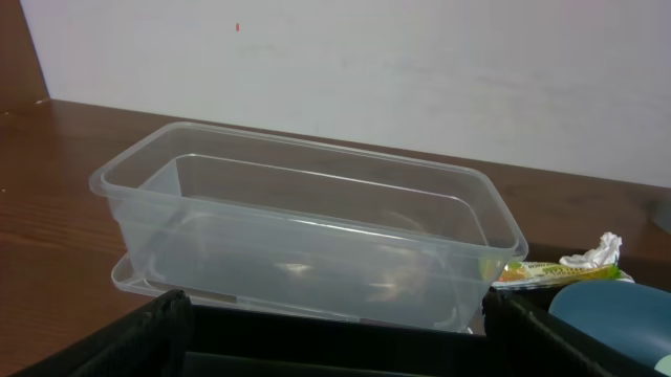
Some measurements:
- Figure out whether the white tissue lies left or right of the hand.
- Right
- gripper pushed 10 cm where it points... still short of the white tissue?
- Yes
